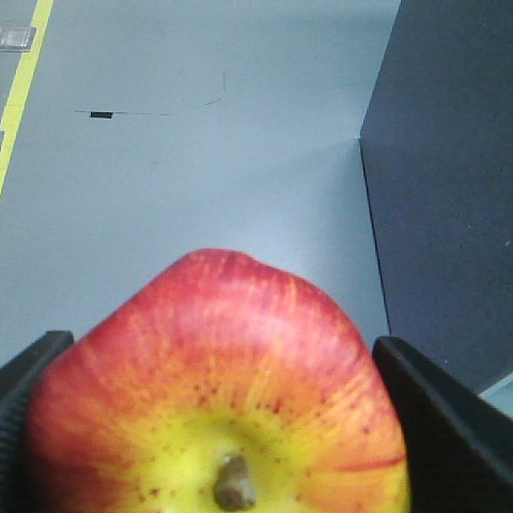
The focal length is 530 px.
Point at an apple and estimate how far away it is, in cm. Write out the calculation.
Position in the image: (216, 310)
Opposite edges: (41, 381), (382, 381)
Size in pixels = 382 - 41 = 341 px
True size ≈ 6.4 cm
Distance from the camera = focal length * true size / size in pixels = 530 * 6.4 / 341 = 9.9 cm
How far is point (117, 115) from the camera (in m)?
1.492
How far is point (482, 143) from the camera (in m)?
0.732
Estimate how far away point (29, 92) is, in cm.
154.7
